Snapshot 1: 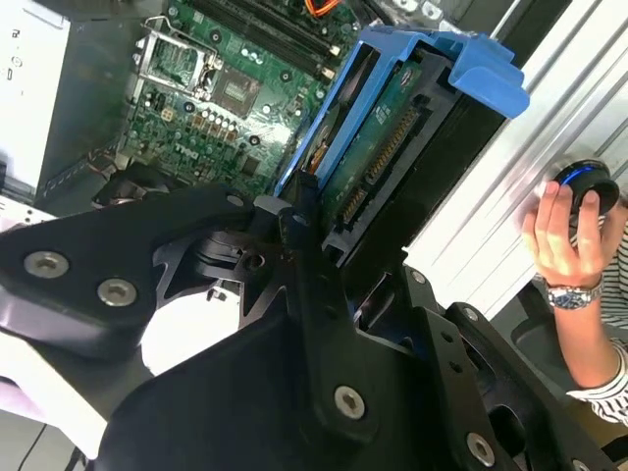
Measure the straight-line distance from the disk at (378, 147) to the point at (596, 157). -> 449 mm
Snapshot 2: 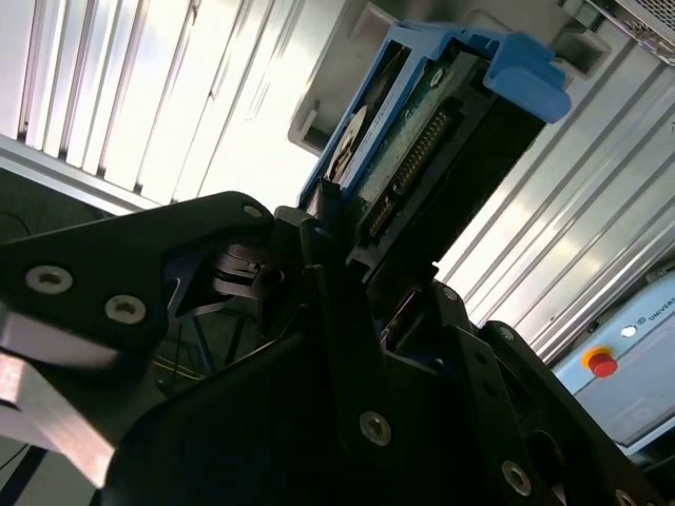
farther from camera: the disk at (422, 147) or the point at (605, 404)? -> The point at (605, 404)
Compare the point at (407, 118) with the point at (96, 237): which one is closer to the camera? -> The point at (96, 237)
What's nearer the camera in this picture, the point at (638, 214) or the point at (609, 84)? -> The point at (609, 84)
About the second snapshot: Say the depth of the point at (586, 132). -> 414 mm
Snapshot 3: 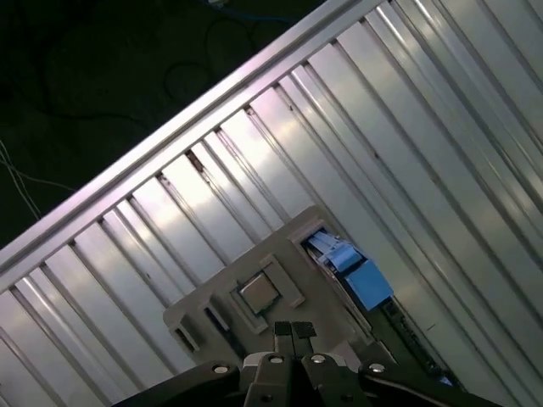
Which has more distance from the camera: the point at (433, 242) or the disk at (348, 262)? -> The point at (433, 242)
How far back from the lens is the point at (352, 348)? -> 358 mm
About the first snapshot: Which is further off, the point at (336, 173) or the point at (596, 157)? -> The point at (596, 157)
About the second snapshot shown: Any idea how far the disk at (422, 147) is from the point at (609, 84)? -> 387 mm
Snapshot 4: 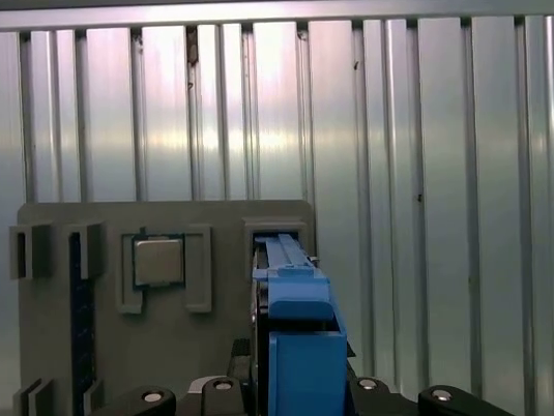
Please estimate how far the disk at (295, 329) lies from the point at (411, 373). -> 230 mm
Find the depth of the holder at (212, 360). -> 290 mm
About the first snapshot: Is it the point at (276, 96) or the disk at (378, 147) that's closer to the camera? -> The disk at (378, 147)
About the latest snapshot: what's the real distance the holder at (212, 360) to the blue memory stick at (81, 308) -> 97 mm
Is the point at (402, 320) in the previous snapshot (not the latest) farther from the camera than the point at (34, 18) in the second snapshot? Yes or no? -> No
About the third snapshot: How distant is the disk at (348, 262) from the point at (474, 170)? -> 261 mm
